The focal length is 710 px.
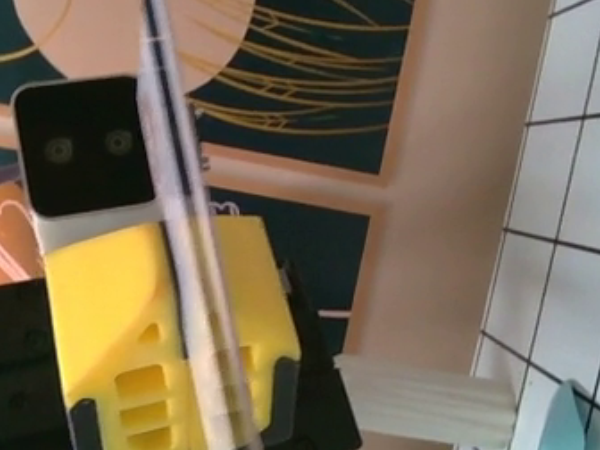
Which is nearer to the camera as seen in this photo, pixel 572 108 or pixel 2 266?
pixel 572 108

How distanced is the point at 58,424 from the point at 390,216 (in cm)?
58.5

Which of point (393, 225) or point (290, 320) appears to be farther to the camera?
point (393, 225)

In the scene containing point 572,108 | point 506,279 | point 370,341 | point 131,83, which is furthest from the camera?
point 370,341

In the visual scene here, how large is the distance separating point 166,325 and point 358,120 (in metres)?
0.62

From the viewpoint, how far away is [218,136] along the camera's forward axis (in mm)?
725

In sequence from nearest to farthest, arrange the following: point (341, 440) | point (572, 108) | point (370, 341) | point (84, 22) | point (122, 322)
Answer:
point (122, 322) → point (341, 440) → point (572, 108) → point (84, 22) → point (370, 341)

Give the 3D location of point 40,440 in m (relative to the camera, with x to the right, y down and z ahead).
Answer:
(-0.072, 0.060, 0.189)

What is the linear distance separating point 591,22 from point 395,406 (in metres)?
0.35

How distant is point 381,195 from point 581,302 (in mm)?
264

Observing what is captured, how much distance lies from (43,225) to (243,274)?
0.10 metres

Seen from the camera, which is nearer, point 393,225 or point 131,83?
point 131,83

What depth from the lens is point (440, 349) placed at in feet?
2.50

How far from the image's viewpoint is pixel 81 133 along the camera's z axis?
0.700 feet

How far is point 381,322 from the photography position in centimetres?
75.6

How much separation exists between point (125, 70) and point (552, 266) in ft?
1.46

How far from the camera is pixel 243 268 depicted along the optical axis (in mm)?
141

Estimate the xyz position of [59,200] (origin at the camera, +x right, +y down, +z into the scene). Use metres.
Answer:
(-0.073, -0.007, 0.210)

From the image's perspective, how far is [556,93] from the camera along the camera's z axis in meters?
0.63

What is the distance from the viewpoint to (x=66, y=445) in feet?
0.63

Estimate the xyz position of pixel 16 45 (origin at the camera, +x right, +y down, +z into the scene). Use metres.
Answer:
(-0.289, -0.183, 0.699)

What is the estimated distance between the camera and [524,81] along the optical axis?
73.9 centimetres

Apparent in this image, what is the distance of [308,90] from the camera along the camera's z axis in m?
0.73
